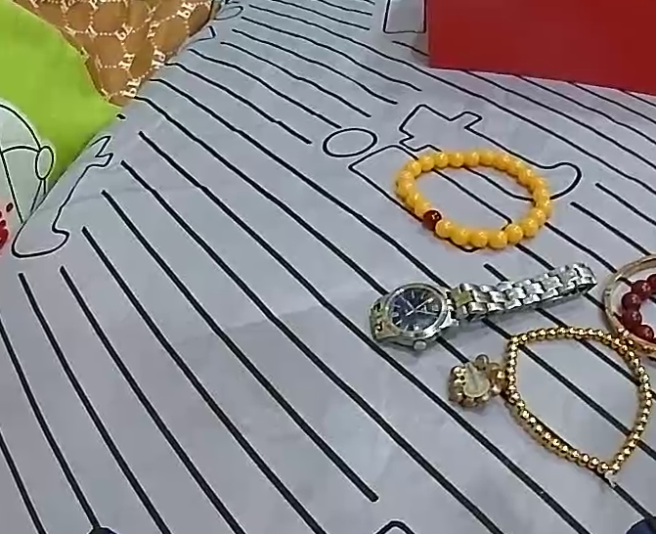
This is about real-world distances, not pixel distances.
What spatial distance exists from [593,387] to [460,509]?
0.206 ft

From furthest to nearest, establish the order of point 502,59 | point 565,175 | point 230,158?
1. point 502,59
2. point 230,158
3. point 565,175

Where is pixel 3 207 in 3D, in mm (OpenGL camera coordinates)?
(-175, 37, -292)

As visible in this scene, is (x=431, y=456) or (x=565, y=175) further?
(x=565, y=175)

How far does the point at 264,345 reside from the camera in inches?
8.42

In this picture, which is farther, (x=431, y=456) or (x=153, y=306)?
(x=153, y=306)

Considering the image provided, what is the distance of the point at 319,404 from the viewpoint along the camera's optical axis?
0.636 feet

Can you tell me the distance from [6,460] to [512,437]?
0.178 metres

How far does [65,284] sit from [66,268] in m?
0.011

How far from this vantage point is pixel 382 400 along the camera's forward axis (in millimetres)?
192

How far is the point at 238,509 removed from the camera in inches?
6.72

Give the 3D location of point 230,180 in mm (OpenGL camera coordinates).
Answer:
(-47, 42, -284)

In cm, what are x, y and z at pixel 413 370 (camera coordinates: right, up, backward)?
(2.9, -3.4, -19.9)

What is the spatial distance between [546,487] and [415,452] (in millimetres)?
42

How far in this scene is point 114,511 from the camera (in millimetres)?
174

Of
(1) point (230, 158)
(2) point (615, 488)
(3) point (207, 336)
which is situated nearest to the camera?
(2) point (615, 488)

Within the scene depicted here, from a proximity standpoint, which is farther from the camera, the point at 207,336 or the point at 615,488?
the point at 207,336

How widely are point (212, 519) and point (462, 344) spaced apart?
0.102m

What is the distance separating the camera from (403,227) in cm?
24.6

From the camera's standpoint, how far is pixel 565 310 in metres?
0.209

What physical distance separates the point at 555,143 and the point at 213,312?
18.1cm

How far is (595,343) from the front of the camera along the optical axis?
19.6 centimetres

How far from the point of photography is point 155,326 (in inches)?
8.92
